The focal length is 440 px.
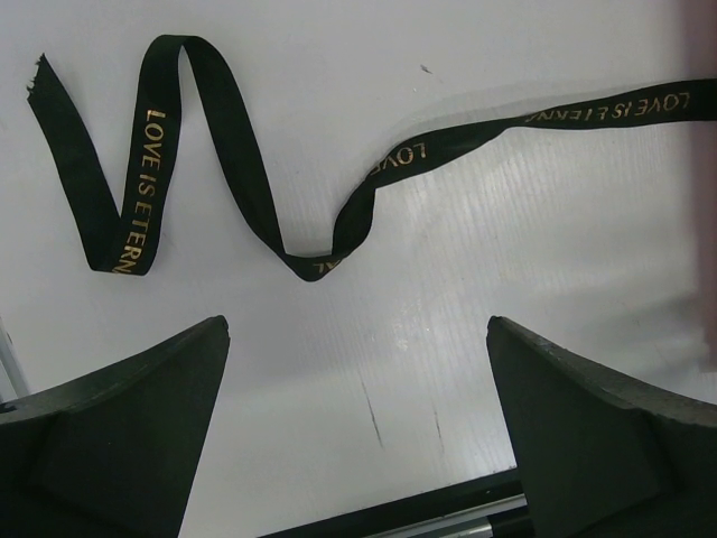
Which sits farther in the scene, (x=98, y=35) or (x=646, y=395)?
(x=98, y=35)

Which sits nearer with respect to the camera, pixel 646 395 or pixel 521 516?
pixel 646 395

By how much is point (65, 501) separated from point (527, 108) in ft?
0.899

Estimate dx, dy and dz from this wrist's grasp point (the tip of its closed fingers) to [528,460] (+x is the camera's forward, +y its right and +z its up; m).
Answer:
(-0.036, 0.045, -0.031)

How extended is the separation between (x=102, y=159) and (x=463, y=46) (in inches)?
8.61

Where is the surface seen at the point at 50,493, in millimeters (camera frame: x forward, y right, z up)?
(66, -47, -33)

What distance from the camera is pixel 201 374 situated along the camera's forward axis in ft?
0.410

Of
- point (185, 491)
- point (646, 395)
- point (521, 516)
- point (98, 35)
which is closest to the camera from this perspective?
point (646, 395)

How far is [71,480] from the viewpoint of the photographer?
70 millimetres

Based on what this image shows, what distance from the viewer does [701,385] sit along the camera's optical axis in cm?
29.7

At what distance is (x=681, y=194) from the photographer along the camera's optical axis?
272 mm

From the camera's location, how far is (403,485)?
30.1 cm

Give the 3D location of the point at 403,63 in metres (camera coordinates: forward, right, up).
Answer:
(0.251, 0.025, 0.122)

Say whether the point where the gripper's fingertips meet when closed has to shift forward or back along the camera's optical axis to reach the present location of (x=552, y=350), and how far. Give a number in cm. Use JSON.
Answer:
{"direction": "back", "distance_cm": 4.1}

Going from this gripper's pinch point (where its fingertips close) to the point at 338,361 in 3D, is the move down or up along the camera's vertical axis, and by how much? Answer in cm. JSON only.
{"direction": "down", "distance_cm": 3.7}

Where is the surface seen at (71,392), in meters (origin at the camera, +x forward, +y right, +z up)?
(0.083, -0.055, -0.022)

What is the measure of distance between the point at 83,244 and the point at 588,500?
274 millimetres

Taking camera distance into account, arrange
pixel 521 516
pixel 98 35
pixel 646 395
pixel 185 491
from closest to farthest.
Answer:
pixel 646 395
pixel 185 491
pixel 98 35
pixel 521 516

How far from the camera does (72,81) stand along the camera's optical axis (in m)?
0.245

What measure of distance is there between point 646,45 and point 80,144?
1.096 ft

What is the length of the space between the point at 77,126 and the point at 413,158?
19.3 cm

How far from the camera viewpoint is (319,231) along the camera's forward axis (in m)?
0.266

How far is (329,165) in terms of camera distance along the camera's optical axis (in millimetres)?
259

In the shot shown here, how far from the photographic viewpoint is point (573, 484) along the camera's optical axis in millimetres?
89

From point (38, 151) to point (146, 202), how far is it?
0.073 m

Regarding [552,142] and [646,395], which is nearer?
[646,395]

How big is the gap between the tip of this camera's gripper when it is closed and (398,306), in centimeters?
13.0
